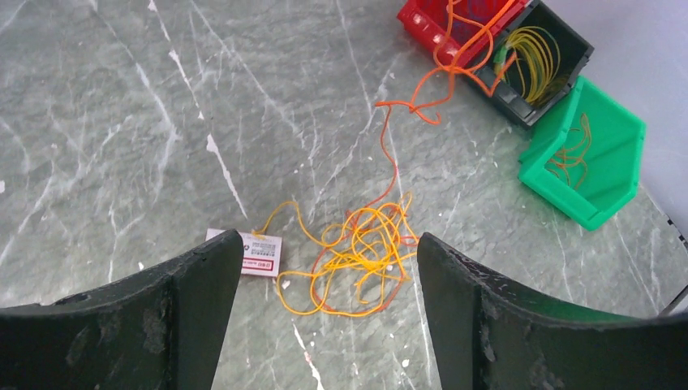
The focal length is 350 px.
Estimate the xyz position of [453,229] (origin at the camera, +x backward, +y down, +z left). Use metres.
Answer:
(-0.422, 0.039, -0.133)

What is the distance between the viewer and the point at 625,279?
0.479 m

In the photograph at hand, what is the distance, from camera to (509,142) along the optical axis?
1.669 feet

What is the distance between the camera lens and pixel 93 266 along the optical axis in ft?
0.971

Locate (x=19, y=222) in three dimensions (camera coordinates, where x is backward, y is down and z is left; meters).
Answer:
(-0.291, 0.021, 0.272)

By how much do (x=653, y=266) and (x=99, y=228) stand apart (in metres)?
0.703

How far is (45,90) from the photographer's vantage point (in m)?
0.336

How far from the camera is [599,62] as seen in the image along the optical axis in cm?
61.2

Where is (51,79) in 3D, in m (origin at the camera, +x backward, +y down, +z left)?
(-0.342, -0.116, 0.288)

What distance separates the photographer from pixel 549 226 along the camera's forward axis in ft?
1.548

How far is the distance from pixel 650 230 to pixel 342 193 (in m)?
0.497

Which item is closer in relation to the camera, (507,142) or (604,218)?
(604,218)

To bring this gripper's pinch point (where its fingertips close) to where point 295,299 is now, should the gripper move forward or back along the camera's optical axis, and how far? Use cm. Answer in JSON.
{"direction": "forward", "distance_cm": 18.7}

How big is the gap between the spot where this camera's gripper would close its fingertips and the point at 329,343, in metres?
0.218

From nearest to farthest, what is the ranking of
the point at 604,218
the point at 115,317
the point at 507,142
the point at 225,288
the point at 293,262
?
the point at 115,317 < the point at 225,288 < the point at 293,262 < the point at 604,218 < the point at 507,142

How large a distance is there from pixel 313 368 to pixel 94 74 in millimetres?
366

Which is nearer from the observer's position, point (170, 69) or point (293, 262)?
point (293, 262)

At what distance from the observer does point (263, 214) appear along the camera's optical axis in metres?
0.357

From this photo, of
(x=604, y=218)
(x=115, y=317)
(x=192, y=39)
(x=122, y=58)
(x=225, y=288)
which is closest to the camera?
(x=115, y=317)

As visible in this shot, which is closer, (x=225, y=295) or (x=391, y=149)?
(x=225, y=295)

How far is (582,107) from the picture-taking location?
1.668 feet

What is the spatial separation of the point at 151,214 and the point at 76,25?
0.757 feet

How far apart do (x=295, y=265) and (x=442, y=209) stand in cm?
19.4

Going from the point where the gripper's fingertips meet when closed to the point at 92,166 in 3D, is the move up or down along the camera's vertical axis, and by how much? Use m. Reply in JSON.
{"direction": "up", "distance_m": 0.046}

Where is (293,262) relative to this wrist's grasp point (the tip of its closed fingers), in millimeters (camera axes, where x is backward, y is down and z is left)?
(-200, 48, 43)

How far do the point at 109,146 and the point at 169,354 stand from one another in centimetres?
32.1

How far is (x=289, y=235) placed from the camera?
14.08 inches
